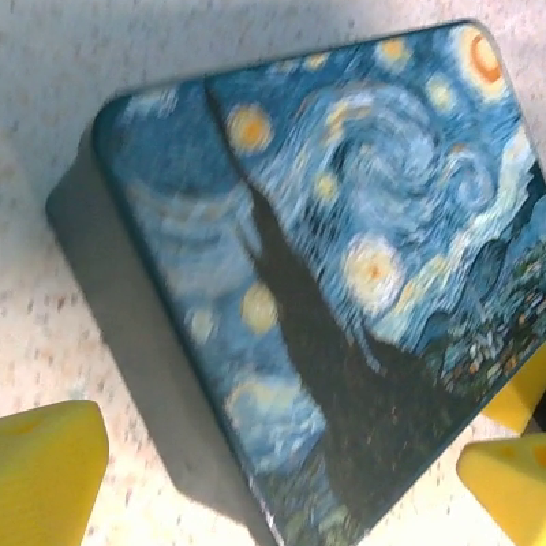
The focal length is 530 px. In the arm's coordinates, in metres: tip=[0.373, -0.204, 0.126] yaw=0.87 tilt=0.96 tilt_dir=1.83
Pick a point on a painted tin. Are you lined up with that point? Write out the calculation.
Painted tin: at (341, 265)
Spot straight below the gripper: (226, 416)
Gap right in the image: about 0.033 m
Gap up in the image: about 0.040 m
Image right, in the arm's axes = (cos(yaw), sin(yaw)) = (cos(0.87), sin(0.87)) = (0.645, 0.764)
Image up, in the arm's axes = (-sin(yaw), cos(yaw)) = (-0.764, 0.645)
Move = gap right * image right + gap up * image up = 0.033 * (0.645, 0.764) + 0.040 * (-0.764, 0.645) = (-0.009, 0.051) m
Goal = tip + move = (0.373, -0.204) + (-0.009, 0.051) = (0.364, -0.153) m
Distance to move = sqrt((-0.009)^2 + 0.051^2) = 0.052 m
Lined up (within 0.02 m)? 0.052 >= 0.02, so no
